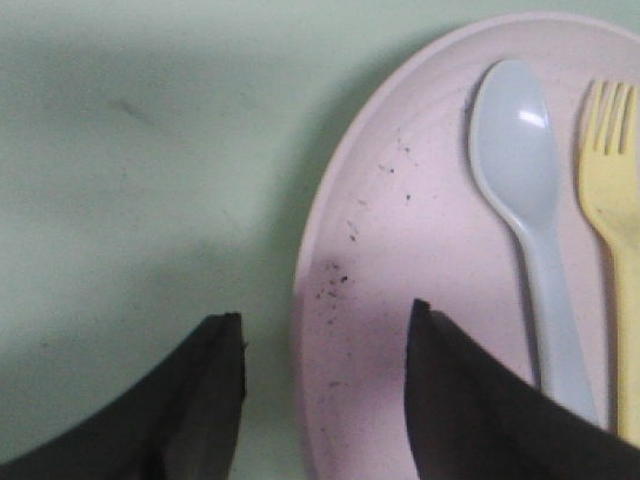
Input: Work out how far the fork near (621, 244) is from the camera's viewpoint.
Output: 19.8 cm
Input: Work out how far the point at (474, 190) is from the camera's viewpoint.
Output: 18.1 cm
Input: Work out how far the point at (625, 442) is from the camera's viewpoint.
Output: 7.2 cm
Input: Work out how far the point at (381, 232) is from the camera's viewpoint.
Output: 16.8 cm
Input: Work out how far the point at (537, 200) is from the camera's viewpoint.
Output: 18.4 cm
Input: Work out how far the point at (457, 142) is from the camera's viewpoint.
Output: 17.9 cm
